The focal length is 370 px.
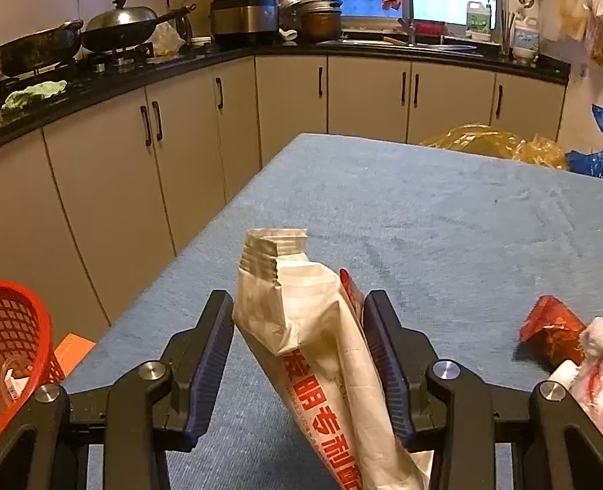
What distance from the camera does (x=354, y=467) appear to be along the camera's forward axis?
9.2cm

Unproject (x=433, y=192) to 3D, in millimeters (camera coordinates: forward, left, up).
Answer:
(402, -153, 59)

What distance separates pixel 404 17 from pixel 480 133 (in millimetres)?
1087

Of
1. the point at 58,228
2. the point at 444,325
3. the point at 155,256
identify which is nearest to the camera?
the point at 444,325

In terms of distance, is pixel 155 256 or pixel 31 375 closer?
pixel 31 375

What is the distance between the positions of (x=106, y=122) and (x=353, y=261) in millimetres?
848

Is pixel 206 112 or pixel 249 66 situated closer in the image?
pixel 206 112

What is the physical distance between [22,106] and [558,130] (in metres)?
1.898

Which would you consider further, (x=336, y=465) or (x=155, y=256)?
(x=155, y=256)

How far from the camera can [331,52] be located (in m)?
1.409

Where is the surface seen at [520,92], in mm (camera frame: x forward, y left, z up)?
(1227, -919, 607)

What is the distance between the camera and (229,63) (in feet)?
4.423

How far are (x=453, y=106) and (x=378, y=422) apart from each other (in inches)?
60.94

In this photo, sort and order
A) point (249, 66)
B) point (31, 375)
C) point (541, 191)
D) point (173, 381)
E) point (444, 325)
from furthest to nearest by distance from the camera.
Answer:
point (249, 66) → point (541, 191) → point (444, 325) → point (31, 375) → point (173, 381)

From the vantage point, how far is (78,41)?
80.3 centimetres

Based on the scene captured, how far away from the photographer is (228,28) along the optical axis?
1457 millimetres

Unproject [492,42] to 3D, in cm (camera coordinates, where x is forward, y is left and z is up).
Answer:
(155.3, -104.2, 105.8)

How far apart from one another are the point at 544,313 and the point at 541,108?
1463 millimetres

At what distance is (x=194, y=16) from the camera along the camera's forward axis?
5.689 feet

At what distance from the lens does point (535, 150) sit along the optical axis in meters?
0.762

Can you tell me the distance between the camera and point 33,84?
786 millimetres

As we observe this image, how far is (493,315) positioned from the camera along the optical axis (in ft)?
0.795

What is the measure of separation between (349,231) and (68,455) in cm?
30.0
